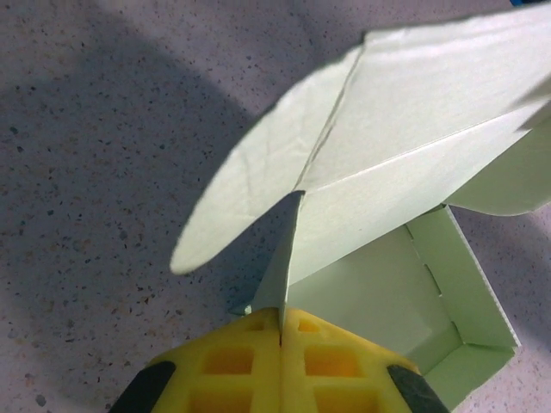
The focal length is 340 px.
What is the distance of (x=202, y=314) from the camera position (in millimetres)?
195

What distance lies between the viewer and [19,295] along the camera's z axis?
164 millimetres

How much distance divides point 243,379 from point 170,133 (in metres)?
0.194

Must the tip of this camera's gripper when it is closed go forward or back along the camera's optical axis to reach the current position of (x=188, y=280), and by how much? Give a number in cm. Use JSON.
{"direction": "forward", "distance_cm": 10.5}

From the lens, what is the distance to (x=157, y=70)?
23.5 centimetres

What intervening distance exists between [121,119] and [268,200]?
0.586 feet

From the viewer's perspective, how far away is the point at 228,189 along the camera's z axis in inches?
2.42

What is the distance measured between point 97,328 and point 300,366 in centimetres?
15.1

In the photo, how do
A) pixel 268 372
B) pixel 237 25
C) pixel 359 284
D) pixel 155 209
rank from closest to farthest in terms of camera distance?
pixel 268 372 → pixel 155 209 → pixel 359 284 → pixel 237 25

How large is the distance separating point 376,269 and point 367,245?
0.060ft

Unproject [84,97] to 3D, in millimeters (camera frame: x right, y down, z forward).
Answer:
(-120, -68, 209)

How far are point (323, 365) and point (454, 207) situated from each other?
0.290 meters

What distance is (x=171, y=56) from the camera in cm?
24.3

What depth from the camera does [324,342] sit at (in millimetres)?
70

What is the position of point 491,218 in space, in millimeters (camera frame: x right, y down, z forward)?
(213, 12, 328)

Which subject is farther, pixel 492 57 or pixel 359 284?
pixel 359 284

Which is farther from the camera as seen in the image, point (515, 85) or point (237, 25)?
point (237, 25)

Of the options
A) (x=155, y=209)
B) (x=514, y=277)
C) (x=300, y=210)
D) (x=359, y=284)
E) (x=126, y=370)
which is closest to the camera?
(x=300, y=210)

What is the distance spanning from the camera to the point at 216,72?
25.4 cm

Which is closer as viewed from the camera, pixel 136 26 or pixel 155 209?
pixel 155 209

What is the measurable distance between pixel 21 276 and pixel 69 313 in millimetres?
30

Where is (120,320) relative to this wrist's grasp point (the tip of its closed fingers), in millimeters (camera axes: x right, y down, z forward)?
(-84, 27, 85)

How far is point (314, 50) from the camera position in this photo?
1.002 feet

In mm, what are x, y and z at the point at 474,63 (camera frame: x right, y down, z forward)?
(40, -29, 67)

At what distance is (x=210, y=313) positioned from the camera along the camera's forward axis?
197 mm

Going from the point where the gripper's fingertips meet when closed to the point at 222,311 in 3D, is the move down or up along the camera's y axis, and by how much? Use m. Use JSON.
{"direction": "down", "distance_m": 0.029}

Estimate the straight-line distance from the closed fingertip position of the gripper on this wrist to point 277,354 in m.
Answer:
0.027
